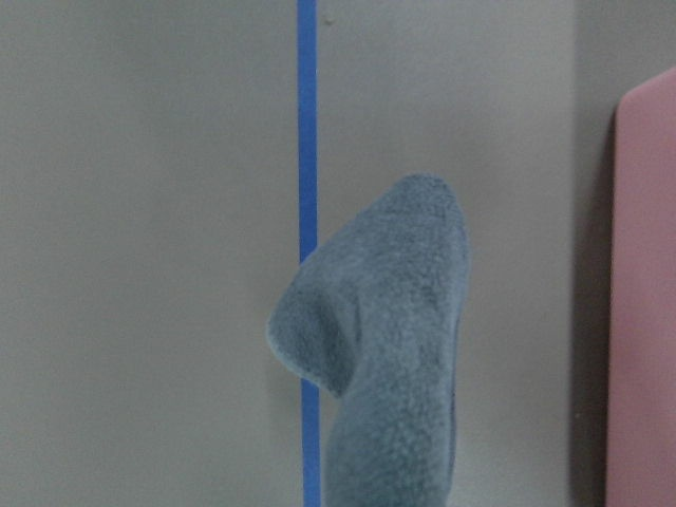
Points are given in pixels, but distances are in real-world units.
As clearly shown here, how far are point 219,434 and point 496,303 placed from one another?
17.8cm

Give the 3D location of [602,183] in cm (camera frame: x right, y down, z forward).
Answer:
(14.4, -3.8, 26.7)

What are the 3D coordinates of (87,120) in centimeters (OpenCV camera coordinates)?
(-13.7, -7.1, 26.6)

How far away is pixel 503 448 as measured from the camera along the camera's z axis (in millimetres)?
285

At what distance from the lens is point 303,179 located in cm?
26.9

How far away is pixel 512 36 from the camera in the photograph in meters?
0.260

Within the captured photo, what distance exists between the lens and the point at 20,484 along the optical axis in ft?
0.953

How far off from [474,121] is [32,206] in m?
0.249

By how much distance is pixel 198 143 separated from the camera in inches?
10.51

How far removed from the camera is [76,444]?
0.942ft

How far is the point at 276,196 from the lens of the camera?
0.270m

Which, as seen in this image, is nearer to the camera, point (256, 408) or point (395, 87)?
point (395, 87)

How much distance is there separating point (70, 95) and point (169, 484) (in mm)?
229

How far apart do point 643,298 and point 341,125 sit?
0.174 metres

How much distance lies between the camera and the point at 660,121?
219 millimetres

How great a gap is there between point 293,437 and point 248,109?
189 millimetres

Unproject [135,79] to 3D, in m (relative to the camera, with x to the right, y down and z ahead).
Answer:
(-0.110, -0.093, 0.263)

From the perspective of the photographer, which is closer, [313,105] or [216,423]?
[313,105]

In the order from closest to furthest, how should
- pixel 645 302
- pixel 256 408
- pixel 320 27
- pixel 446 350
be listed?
pixel 446 350 < pixel 645 302 < pixel 320 27 < pixel 256 408

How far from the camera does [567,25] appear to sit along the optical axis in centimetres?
25.9

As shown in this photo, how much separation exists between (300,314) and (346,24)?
163 millimetres

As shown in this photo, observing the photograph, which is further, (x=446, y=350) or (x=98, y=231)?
(x=98, y=231)

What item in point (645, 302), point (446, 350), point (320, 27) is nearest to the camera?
point (446, 350)
